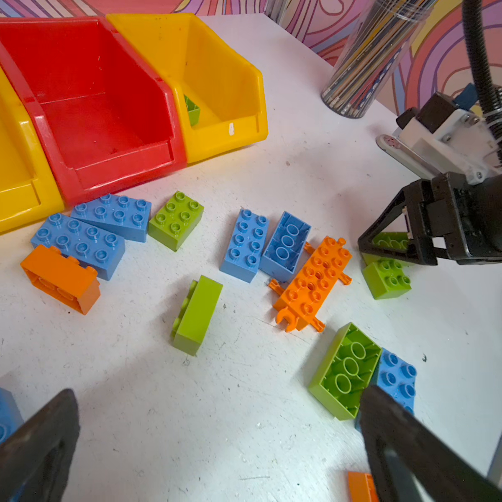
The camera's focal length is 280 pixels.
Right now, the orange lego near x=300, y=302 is 0.167 meters from the gripper tips.
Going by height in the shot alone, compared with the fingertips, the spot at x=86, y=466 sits lower.
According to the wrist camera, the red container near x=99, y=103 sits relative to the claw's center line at 0.079 meters up.
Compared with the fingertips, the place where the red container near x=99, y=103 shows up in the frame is higher.
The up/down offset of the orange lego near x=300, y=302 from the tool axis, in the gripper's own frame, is 0.063 meters down.
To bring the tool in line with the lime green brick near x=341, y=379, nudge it right.
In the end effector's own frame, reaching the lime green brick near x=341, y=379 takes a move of 0.099 meters right, 0.096 meters down and 0.088 meters forward.
